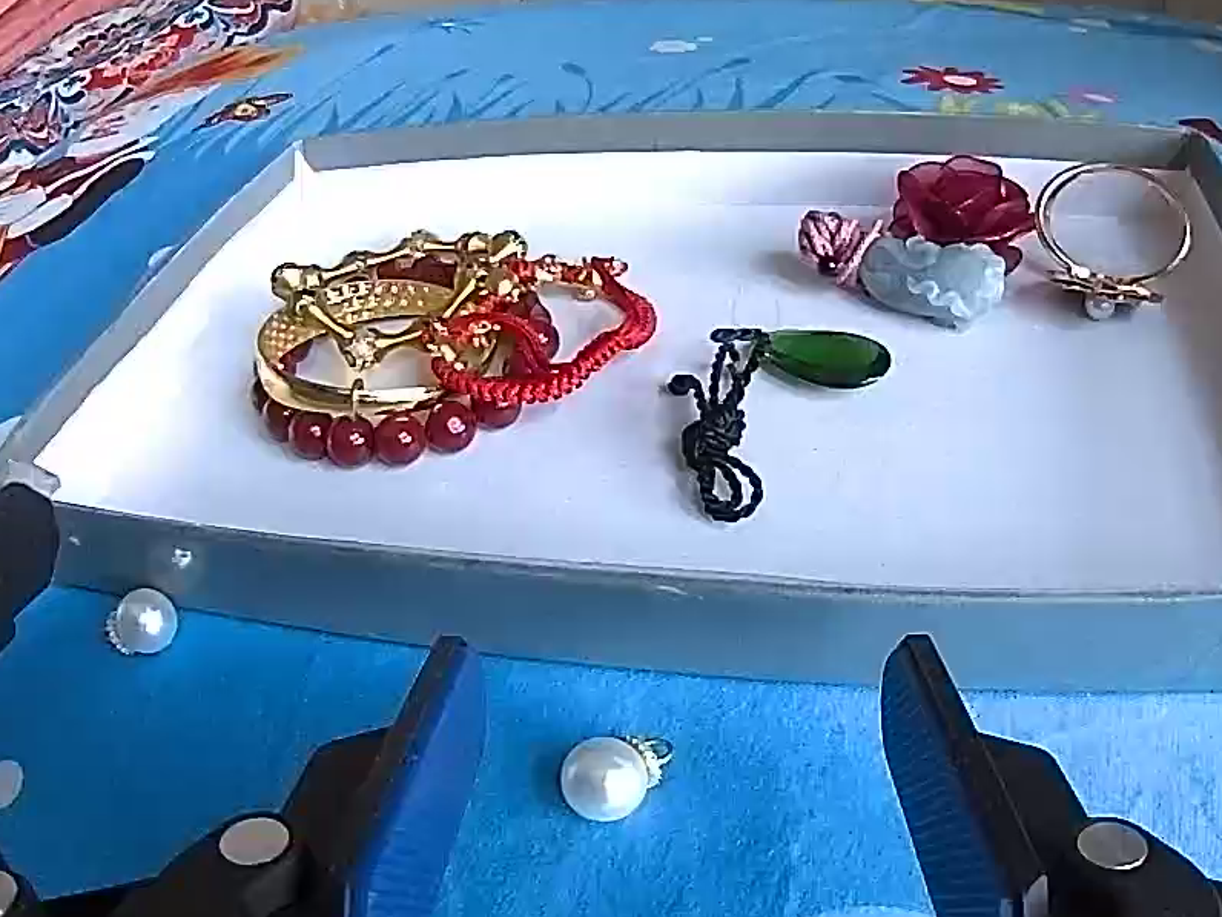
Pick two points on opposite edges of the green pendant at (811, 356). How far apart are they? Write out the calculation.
Real size ≈ 2.9 cm
Opposite edges: (764, 351), (889, 366)
Apparent size = √((889 − 764)² + (366 − 351)²) = 126 px
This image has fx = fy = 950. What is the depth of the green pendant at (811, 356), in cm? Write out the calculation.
Depth = focal length × real size ÷ apparent size = 950 × 2.9 ÷ 126 = 21.9 cm
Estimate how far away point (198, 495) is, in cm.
21.2
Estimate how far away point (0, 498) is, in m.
0.12
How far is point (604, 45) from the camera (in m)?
0.43
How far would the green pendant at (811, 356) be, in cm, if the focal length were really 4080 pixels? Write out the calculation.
Depth = focal length × real size ÷ apparent size = 4080 × 2.9 ÷ 126 = 93.9 cm
